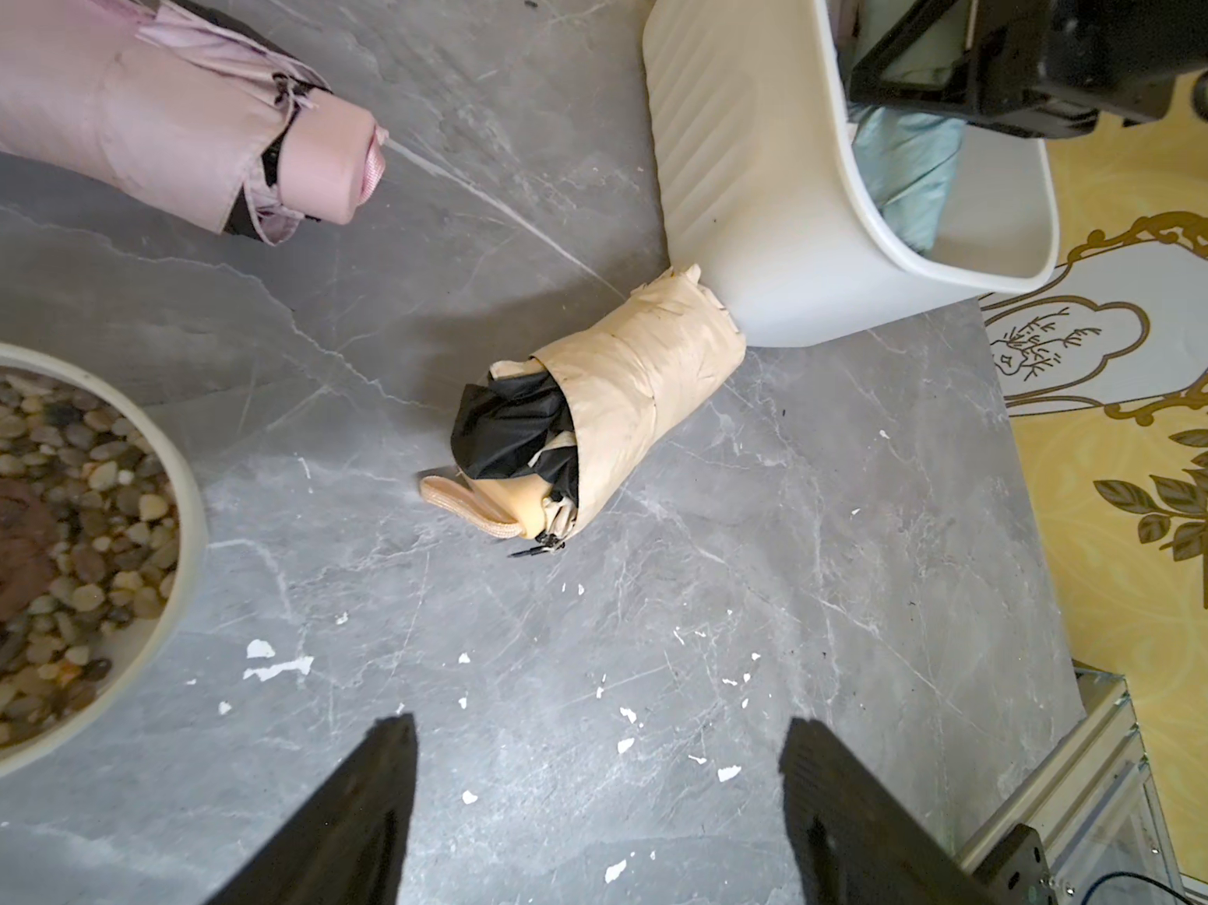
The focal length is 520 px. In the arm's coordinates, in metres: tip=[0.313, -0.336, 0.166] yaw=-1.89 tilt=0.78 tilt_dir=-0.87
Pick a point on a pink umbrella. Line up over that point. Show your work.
Pink umbrella: pixel (160, 102)
Spot straight below the gripper: (432, 630)
Offset right in the picture ≈ -0.105 m
Offset up in the picture ≈ 0.172 m
Picture right, in the arm's axes = (cos(yaw), sin(yaw)) = (cos(-1.89), sin(-1.89)) = (-0.314, -0.949)
Picture up, in the arm's axes = (-sin(yaw), cos(yaw)) = (0.949, -0.314)
Move = offset right · picture right + offset up · picture up = -0.105 · (-0.314, -0.949) + 0.172 · (0.949, -0.314) = (0.196, 0.046) m
New position = tip + move = (0.313, -0.336) + (0.196, 0.046) = (0.509, -0.290) m
Distance to move = √(0.196² + 0.046²) = 0.201 m
Lined up before the move (within 0.02 m)? 0.201 ≥ 0.02, so no
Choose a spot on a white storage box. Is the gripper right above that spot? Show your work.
White storage box: pixel (773, 219)
Spot straight below the gripper: (432, 630)
Offset right in the picture ≈ 0.124 m
Offset up in the picture ≈ 0.170 m
Picture right, in the arm's axes = (cos(yaw), sin(yaw)) = (cos(-1.89), sin(-1.89)) = (-0.314, -0.949)
Picture up, in the arm's axes = (-sin(yaw), cos(yaw)) = (0.949, -0.314)
Move = offset right · picture right + offset up · picture up = 0.124 · (-0.314, -0.949) + 0.170 · (0.949, -0.314) = (0.122, -0.171) m
New position = tip + move = (0.313, -0.336) + (0.122, -0.171) = (0.435, -0.507) m
Distance to move = √(0.122² + (-0.171)²) = 0.210 m
Lined up (within 0.02 m)? 0.210 ≥ 0.02, so no
